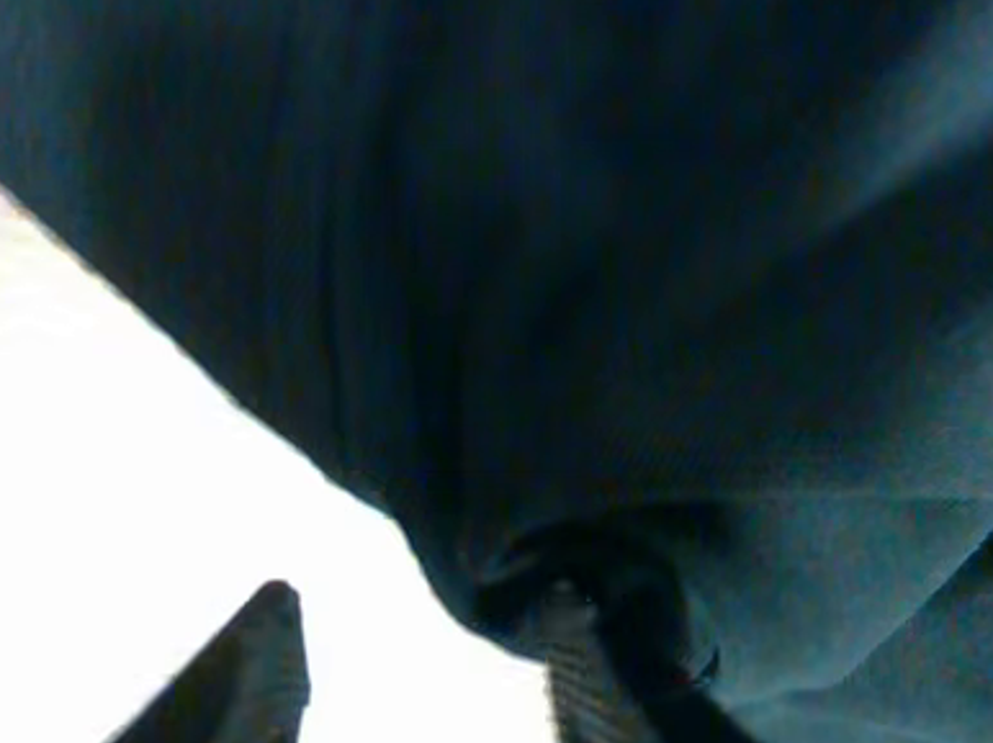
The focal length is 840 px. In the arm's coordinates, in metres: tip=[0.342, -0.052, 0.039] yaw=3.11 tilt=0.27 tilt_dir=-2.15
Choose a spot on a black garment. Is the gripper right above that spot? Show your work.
Black garment: pixel (665, 186)
Going straight down, the gripper lands at: (393, 512)
Gap right in the picture ≈ 0.039 m
Gap up in the picture ≈ 0.047 m
Picture right, in the arm's axes = (cos(yaw), sin(yaw)) = (cos(3.11), sin(3.11)) = (-1.000, 0.032)
Picture up, in the arm's axes = (-sin(yaw), cos(yaw)) = (-0.032, -1.000)
Move = gap right × picture right + gap up × picture up = 0.039 × (-1.000, 0.032) + 0.047 × (-0.032, -1.000) = (-0.041, -0.046) m
Goal = tip + move = (0.342, -0.052) + (-0.041, -0.046) = (0.301, -0.098) m
Distance to move = √((-0.041)² + (-0.046)²) = 0.062 m
Lined up (within 0.02 m)? 0.062 ≥ 0.02, so no
